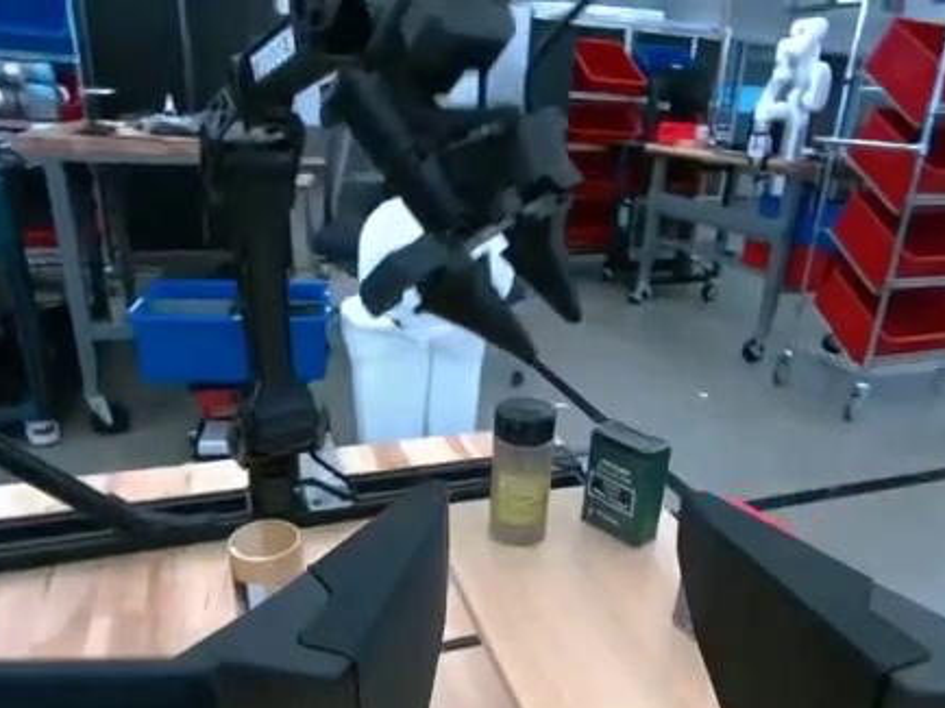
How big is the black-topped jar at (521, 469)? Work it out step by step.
Real span ≈ 11.0 cm
Edge pixels: (517, 544), (526, 398)
Apparent span = sqrt((526 - 517)^2 + (544 - 398)^2) = 146 px
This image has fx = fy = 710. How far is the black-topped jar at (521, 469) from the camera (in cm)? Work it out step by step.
Depth = focal length * real span / apparent span = 710 * 11.0 / 146 = 53.5 cm
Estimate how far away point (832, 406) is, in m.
3.159
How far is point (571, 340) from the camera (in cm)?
378.7
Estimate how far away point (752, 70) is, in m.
4.888
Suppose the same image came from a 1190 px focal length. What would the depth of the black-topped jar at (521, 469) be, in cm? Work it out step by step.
Depth = focal length * real span / apparent span = 1190 * 11.0 / 146 = 89.7 cm
